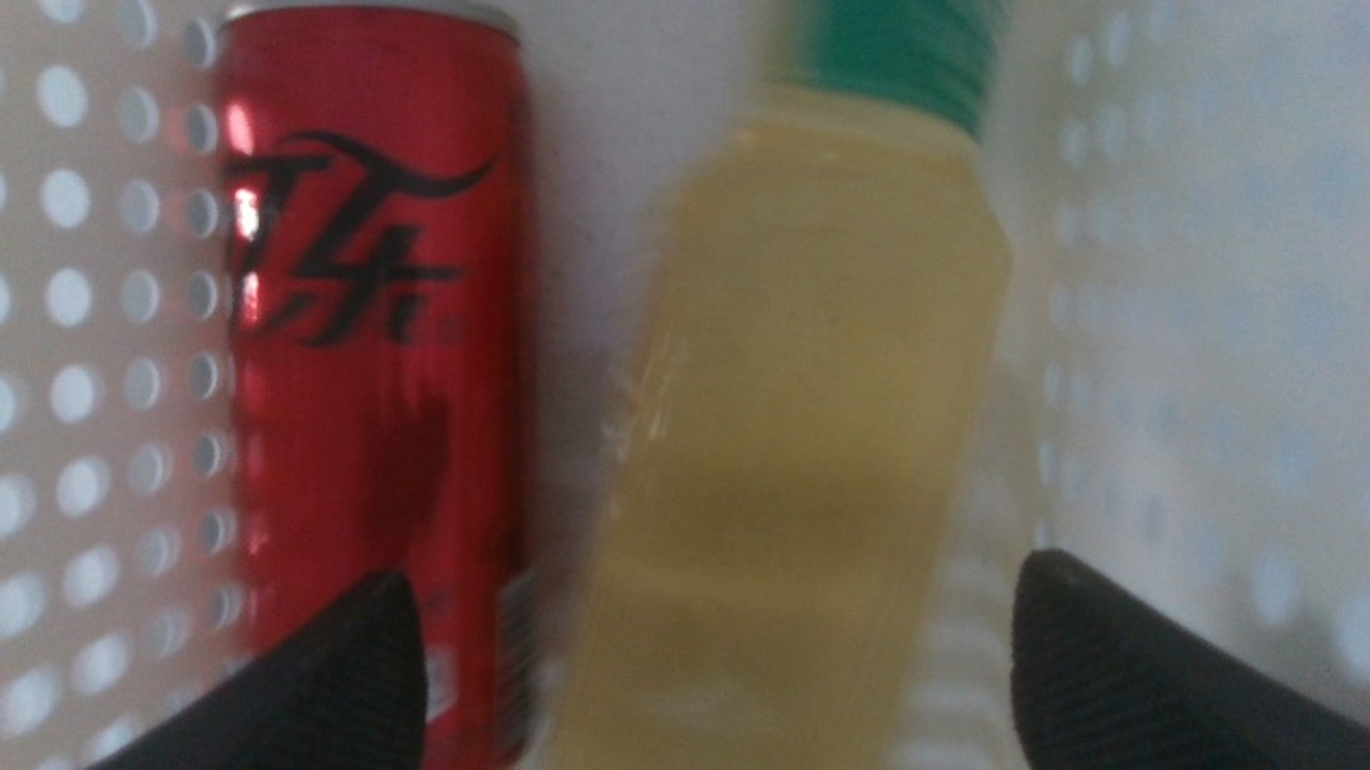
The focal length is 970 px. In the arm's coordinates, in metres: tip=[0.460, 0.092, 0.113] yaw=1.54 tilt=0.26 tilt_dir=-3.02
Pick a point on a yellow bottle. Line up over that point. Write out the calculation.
Yellow bottle: pixel (803, 448)
Going straight down, the gripper lands at: (721, 529)
Error right in the picture ≈ 0.016 m
Error up in the picture ≈ 0.014 m
Picture right, in the arm's axes = (cos(yaw), sin(yaw)) = (cos(1.54), sin(1.54)) = (0.031, 1.000)
Picture up, in the arm's axes = (-sin(yaw), cos(yaw)) = (-1.000, 0.031)
Move = error right × picture right + error up × picture up = 0.016 × (0.031, 1.000) + 0.014 × (-1.000, 0.031) = (-0.014, 0.016) m
Target = tip + move = (0.460, 0.092) + (-0.014, 0.016) = (0.446, 0.108) m
Length of the move = √((-0.014)² + 0.016²) = 0.021 m
Lined up already (within 0.02 m)? 0.021 ≥ 0.02, so no
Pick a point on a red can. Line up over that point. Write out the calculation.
Red can: pixel (377, 366)
Going straight down, the gripper lands at: (721, 529)
Error right in the picture ≈ -0.058 m
Error up in the picture ≈ 0.031 m
Picture right, in the arm's axes = (cos(yaw), sin(yaw)) = (cos(1.54), sin(1.54)) = (0.031, 1.000)
Picture up, in the arm's axes = (-sin(yaw), cos(yaw)) = (-1.000, 0.031)
Move = error right × picture right + error up × picture up = -0.058 × (0.031, 1.000) + 0.031 × (-1.000, 0.031) = (-0.033, -0.057) m
Target = tip + move = (0.460, 0.092) + (-0.033, -0.057) = (0.427, 0.035) m
Length of the move = √((-0.033)² + (-0.057)²) = 0.066 m
Lined up already (within 0.02 m)? 0.066 ≥ 0.02, so no
